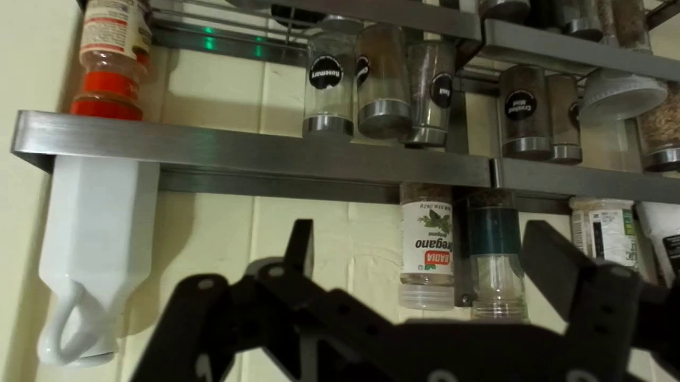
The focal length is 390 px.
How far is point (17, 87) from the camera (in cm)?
28.9
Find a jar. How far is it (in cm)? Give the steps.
Pixel: (383, 117)
Endpoints: (356, 82), (407, 80)
Span in the image = √((407 − 356)² + (82 − 80)²) = 51 px
Real span ≈ 4.3 cm
Distance from the camera = focal length × real span / span in the image = 390 × 4.3 / 51 = 32.9 cm
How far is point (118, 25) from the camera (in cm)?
28.5
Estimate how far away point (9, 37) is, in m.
0.294
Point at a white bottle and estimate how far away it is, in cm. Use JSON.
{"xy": [95, 256], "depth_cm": 23.8}
